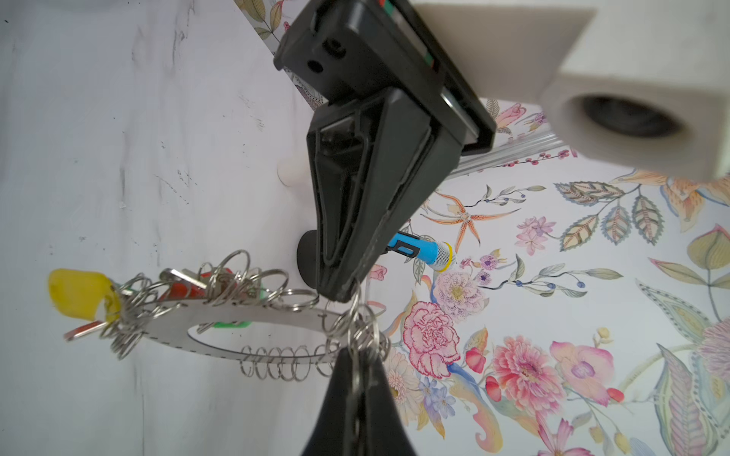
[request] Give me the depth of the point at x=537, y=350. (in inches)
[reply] 19.4 in, roughly.
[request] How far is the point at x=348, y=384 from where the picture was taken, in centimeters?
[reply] It's about 7.4 cm away.
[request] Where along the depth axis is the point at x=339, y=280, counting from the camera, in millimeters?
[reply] Around 105 mm.
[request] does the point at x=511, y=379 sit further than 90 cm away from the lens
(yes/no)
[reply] No
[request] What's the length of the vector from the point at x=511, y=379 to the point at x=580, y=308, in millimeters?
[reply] About 186 mm.
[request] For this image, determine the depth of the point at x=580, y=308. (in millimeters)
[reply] Maybe 493 mm.
